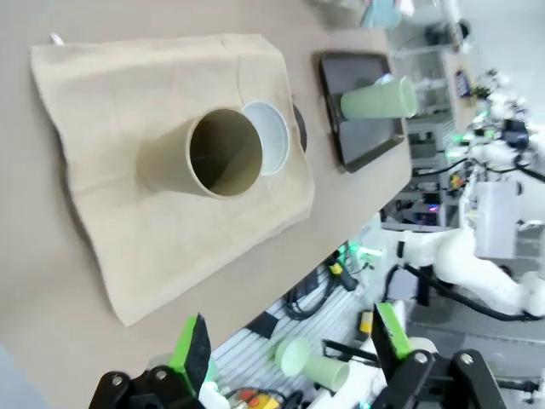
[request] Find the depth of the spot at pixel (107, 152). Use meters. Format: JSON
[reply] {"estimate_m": 0.323}
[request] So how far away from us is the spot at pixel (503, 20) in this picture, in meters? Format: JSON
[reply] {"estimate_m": 2.979}
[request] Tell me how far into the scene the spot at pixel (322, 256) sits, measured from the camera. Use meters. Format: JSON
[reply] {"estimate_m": 0.671}
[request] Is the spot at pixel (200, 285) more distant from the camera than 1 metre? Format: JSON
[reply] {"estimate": false}
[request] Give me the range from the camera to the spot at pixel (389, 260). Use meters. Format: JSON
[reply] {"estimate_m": 1.031}
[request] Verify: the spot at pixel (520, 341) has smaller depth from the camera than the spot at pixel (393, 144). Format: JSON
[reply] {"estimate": false}
